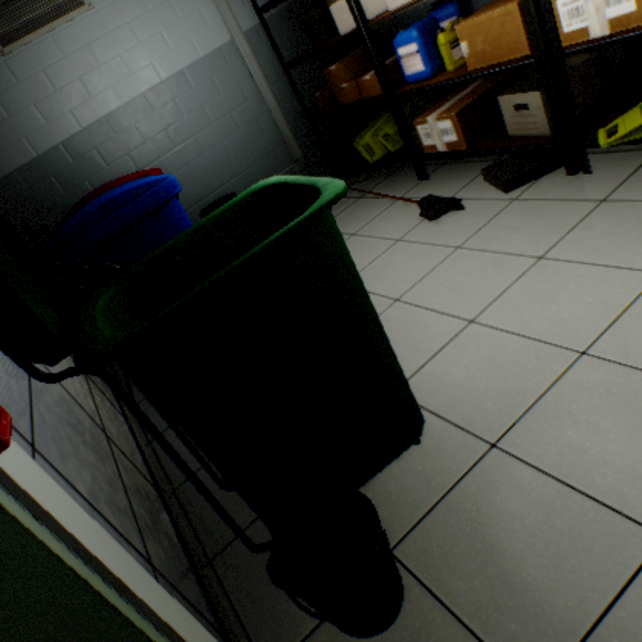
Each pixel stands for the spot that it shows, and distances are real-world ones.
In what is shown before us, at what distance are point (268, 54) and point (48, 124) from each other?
2.03 m

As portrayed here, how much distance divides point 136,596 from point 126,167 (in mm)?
3621

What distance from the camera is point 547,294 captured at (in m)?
2.26

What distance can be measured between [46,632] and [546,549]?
125 cm

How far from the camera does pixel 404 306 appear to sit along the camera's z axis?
2.66 m

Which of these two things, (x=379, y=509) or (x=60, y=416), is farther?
(x=379, y=509)

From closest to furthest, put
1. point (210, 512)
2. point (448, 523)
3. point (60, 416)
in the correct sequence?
point (60, 416)
point (448, 523)
point (210, 512)

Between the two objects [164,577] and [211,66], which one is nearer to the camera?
[164,577]

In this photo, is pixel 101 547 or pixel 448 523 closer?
pixel 101 547

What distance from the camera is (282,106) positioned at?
14.7ft

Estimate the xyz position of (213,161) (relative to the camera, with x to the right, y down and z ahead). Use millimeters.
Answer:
(-984, -1444, 4238)

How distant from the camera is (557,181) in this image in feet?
9.85

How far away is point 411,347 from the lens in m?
2.37

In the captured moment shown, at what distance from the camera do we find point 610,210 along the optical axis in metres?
2.55

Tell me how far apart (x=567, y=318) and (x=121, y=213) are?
2.13 metres

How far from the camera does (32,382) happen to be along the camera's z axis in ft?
4.78

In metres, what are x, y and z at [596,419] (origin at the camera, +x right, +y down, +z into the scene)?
(0.85, 0.30, 1.70)

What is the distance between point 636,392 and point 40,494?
1738 mm

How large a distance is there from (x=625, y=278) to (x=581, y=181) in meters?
0.98

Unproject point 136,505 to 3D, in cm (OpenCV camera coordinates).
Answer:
(-63, 62, 163)

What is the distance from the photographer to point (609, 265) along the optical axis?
2.25 m

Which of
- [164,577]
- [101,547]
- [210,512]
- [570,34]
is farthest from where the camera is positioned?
[570,34]

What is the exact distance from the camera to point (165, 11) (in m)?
3.73
